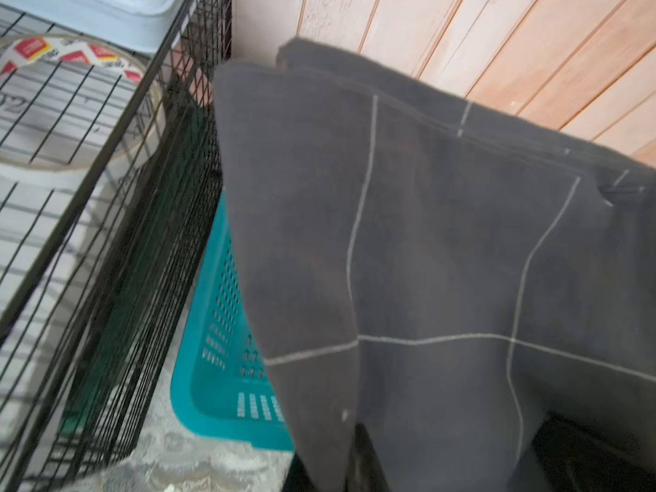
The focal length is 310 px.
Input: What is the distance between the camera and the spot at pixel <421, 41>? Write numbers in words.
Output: thirteen inches
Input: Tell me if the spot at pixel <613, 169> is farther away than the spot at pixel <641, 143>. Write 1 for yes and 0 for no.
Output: 0
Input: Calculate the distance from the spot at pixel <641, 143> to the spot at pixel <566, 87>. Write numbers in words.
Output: six inches
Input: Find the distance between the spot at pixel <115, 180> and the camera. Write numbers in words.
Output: six inches
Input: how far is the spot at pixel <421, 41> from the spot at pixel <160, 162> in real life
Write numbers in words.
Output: twelve inches
